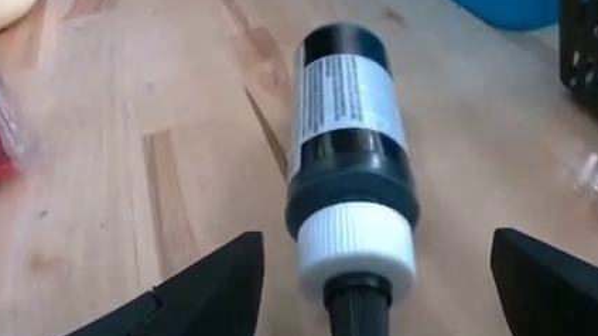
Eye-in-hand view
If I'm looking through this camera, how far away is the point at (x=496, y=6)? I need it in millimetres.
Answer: About 204 millimetres.
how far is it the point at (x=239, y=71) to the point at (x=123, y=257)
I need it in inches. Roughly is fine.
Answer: Best guess: 4 inches.
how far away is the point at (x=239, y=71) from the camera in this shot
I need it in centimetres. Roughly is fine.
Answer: That's 21 centimetres.
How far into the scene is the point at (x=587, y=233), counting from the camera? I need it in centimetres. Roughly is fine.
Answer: I'd say 12 centimetres.
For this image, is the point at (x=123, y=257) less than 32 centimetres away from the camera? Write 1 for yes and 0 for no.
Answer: 1
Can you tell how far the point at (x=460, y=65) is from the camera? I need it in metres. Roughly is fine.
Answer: 0.19 metres or so.
